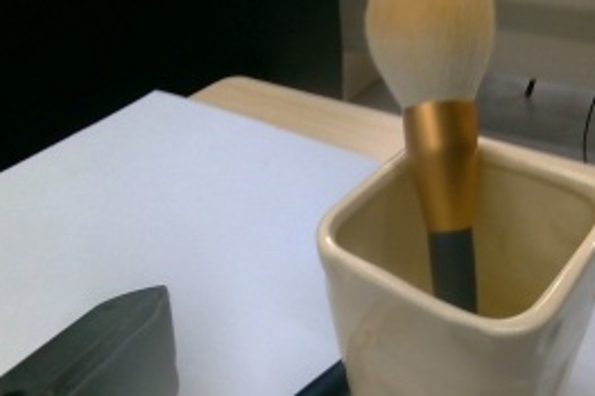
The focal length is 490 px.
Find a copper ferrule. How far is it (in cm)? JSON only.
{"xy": [440, 121], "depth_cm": 16.7}
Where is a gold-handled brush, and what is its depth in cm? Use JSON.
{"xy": [430, 35], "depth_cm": 15.6}
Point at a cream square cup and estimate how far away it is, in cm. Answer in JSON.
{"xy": [455, 372], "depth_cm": 14.5}
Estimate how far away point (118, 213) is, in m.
0.374
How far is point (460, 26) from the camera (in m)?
0.156
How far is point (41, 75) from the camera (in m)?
0.913
